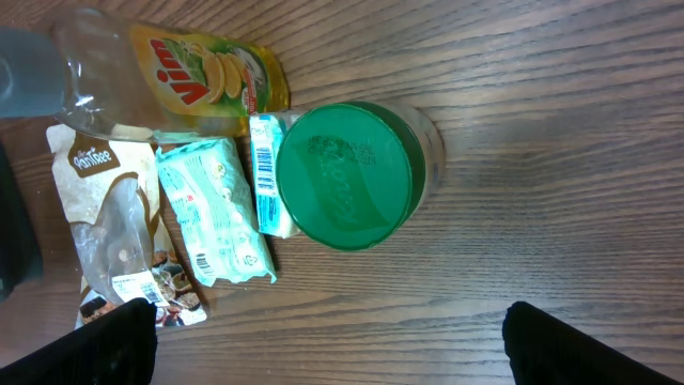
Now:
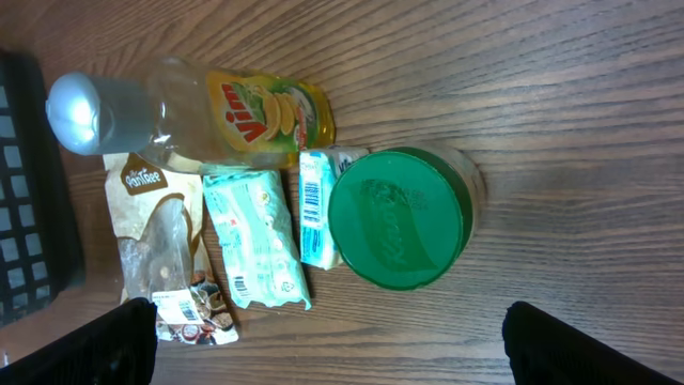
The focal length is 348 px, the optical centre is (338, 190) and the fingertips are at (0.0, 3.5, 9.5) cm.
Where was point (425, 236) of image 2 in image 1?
[375, 192]
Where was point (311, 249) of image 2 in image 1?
[268, 218]
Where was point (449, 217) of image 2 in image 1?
[398, 170]
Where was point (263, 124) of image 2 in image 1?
[204, 85]
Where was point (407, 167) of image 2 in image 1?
[353, 120]
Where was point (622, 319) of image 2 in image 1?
[576, 267]
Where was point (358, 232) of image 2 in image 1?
[308, 193]
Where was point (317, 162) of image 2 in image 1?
[267, 125]
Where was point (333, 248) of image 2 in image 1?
[290, 215]
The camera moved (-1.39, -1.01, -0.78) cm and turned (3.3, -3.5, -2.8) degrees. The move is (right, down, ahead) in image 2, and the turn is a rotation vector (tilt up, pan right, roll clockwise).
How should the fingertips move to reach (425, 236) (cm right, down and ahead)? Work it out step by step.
Match in image 1: (375, 192)
Lens distortion: small
Without the rotation = (375, 192) rotated by (-3.3, 3.5, 2.8) degrees = (396, 215)
Parallax in x = 396 - 425 = -29 px
Pixels from centre = 396 - 338 = 58 px
Depth = (focal length · move right - pixels from centre · move ahead) / parallax = (348 · (-1.39) - 58 · (-0.78)) / (-29) = (-483.72 - (-45.24)) / (-29) = -438.48 / (-29) = 15.1 cm
Right of the camera = (x - centre x) · depth / focal length = (425 - 338) · 15.1 / 348 = 3.8 cm
Down from the camera = (y - centre y) · depth / focal length = (236 - 190) · 15.1 / 348 = 2.0 cm
Offset = (right, down, depth) - fingertips = (3.8, 2.0, 15.1) - (0.0, 3.5, 9.5) = (3.8, -1.5, 5.6) cm
If I closed now, would that point be between the fingertips? no
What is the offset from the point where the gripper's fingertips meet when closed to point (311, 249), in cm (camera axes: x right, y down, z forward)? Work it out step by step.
Match in image 1: (268, 218)
Lens distortion: small
Without the rotation = (268, 218) rotated by (-3.3, 3.5, 2.8) degrees = (288, 235)
Parallax in x = 288 - 311 = -23 px
Pixels from centre = 288 - 338 = -50 px
Depth = (focal length · move right - pixels from centre · move ahead) / parallax = (348 · (-1.39) - (-50) · (-0.78)) / (-23) = (-483.72 - 39) / (-23) = -522.72 / (-23) = 22.7 cm
Right of the camera = (x - centre x) · depth / focal length = (311 - 338) · 22.7 / 348 = -1.8 cm
Down from the camera = (y - centre y) · depth / focal length = (249 - 190) · 22.7 / 348 = 3.8 cm
Offset = (right, down, depth) - fingertips = (-1.8, 3.8, 22.7) - (0.0, 3.5, 9.5) = (-1.8, 0.3, 13.2) cm
If I closed now, would that point be between the fingertips? no
